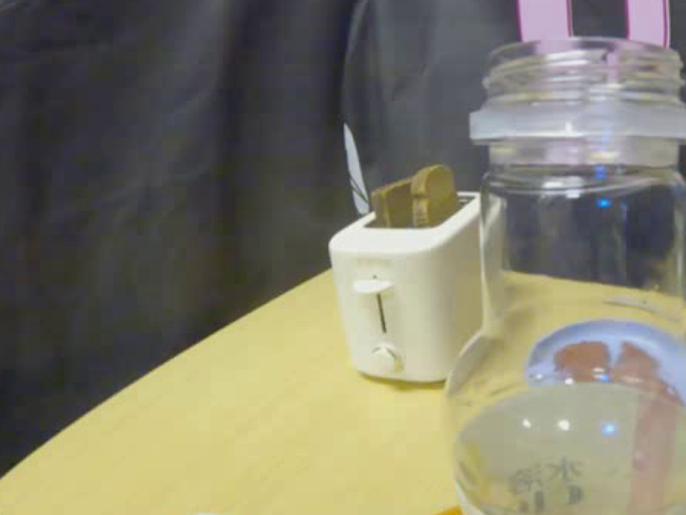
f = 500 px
[request] I want to know how far the point at column 210, row 384 is from the camera. Use metres. Leave out the unit.
[reply] 0.631
[request] How far is the point at column 489, row 494 from where the picture was taken, in metres? Leave out the unit.
[reply] 0.086
[request] Is the point at column 633, row 116 in front of the point at column 321, row 106, as seen from the camera?
[reply] Yep
[request] Of the point at column 685, row 457 and the point at column 365, row 346, which has the smaller depth?
[reply] point at column 685, row 457
